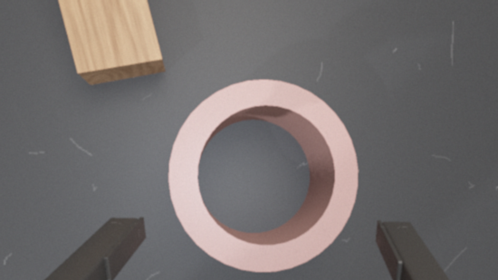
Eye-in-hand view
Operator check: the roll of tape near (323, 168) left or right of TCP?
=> right
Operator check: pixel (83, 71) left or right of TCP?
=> left
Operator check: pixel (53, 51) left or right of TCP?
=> left
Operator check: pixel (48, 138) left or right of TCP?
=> left
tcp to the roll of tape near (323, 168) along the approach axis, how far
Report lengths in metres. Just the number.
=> 0.085
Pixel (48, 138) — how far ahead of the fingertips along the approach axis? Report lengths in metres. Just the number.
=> 0.080
